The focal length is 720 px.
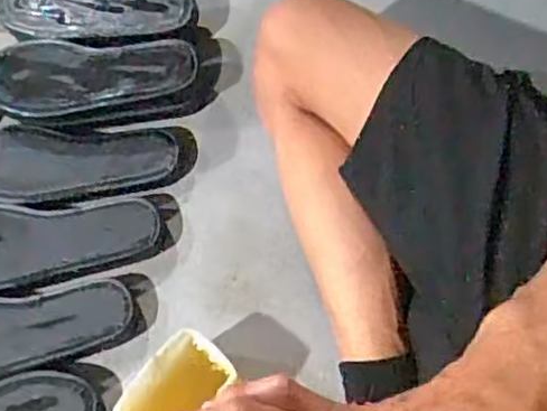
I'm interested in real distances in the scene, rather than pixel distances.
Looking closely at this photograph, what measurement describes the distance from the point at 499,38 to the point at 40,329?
0.54m

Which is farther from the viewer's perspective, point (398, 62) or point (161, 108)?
point (161, 108)

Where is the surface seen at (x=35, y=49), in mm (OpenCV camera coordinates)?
(-268, -176, 784)

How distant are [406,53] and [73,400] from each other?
420mm

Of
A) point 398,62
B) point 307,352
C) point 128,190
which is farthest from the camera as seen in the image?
point 128,190

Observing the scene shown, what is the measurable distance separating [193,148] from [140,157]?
0.06m

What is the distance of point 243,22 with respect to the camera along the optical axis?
791 mm

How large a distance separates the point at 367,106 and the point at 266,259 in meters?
0.20

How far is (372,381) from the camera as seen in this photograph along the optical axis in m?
0.59

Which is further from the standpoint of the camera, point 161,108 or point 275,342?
point 161,108

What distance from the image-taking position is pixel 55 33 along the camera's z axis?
789 mm

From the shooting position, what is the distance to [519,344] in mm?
303

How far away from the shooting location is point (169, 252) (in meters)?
0.73

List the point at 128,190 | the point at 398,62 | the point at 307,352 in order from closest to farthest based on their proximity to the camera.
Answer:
1. the point at 398,62
2. the point at 307,352
3. the point at 128,190

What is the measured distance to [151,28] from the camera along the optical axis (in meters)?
0.78

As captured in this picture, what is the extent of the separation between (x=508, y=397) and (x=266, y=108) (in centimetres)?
39.8

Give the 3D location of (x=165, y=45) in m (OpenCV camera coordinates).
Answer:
(-0.117, -0.174, 0.763)

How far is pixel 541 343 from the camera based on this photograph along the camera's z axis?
0.30 metres

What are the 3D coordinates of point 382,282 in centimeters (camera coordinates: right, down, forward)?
(8.5, 5.8, 58.5)

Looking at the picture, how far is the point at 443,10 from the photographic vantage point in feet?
2.42

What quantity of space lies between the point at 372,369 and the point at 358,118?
0.20 metres

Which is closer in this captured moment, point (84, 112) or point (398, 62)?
point (398, 62)

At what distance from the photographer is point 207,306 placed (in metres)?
0.71
